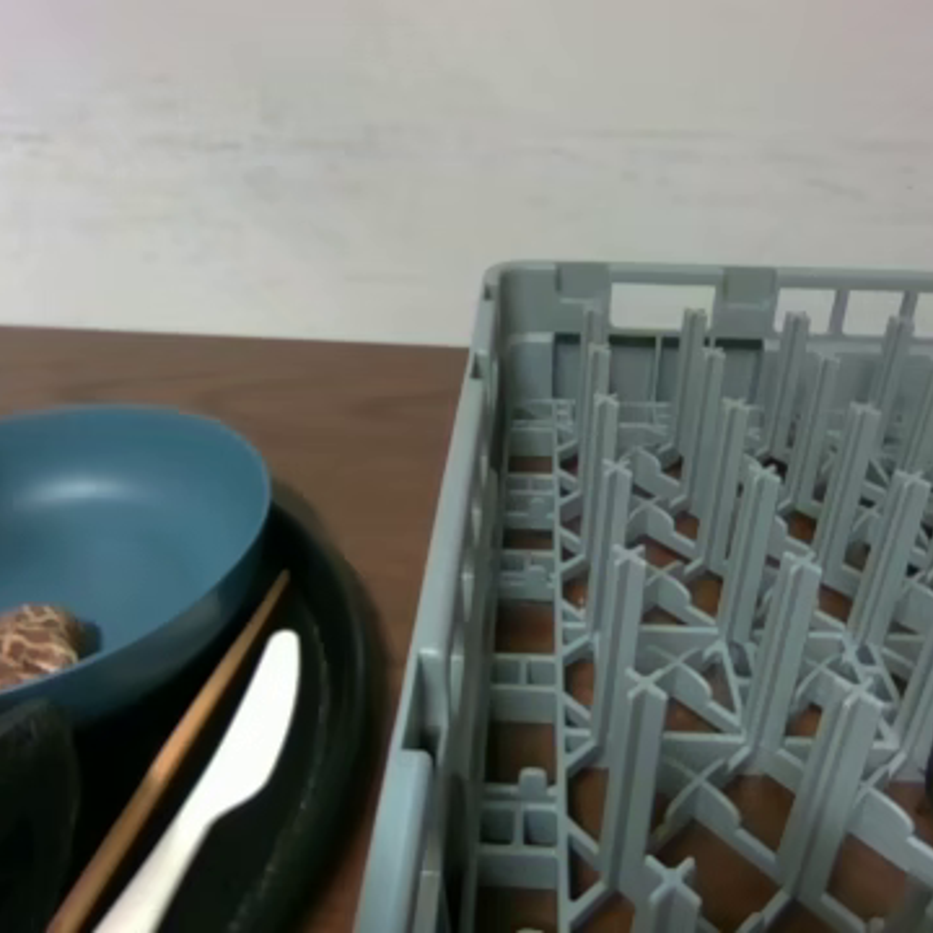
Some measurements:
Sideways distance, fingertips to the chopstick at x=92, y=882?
Left by 12cm.
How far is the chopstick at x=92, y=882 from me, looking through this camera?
About 25cm.
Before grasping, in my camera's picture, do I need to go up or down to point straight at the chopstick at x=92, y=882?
Down.
